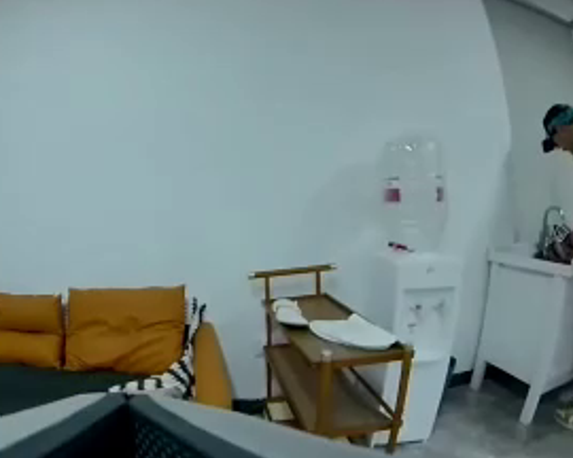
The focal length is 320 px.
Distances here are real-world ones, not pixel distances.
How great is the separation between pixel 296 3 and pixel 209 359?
1.645m

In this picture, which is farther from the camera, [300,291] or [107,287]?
[300,291]

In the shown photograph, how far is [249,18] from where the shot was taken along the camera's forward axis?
1420 millimetres

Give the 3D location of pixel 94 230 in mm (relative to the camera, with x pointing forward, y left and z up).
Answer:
(1236, 825, -1)

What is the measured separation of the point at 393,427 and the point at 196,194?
111.8 cm

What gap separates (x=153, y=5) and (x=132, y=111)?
554 mm

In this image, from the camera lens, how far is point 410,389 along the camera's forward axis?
1.369 m

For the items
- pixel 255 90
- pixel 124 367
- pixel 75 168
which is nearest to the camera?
pixel 124 367

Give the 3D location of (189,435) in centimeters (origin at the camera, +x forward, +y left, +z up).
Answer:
(7.5, 2.1, -5.6)

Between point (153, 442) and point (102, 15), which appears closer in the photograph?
point (153, 442)

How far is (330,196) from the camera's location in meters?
1.573

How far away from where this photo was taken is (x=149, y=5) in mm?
1268

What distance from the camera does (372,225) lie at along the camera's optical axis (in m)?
1.646

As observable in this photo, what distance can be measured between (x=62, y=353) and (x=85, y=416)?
4.506 ft

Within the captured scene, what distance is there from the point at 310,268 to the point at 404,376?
0.679m

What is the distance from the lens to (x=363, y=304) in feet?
5.434

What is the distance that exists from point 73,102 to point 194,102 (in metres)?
0.565

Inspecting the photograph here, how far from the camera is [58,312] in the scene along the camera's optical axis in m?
1.087

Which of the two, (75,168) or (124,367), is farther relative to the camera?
(75,168)

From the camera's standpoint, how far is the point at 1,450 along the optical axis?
0.143 feet

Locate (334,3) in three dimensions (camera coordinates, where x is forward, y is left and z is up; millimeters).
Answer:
(1548, -324, 1109)

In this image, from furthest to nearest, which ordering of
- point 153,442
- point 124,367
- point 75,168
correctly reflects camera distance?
1. point 75,168
2. point 124,367
3. point 153,442

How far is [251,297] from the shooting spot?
1487 millimetres
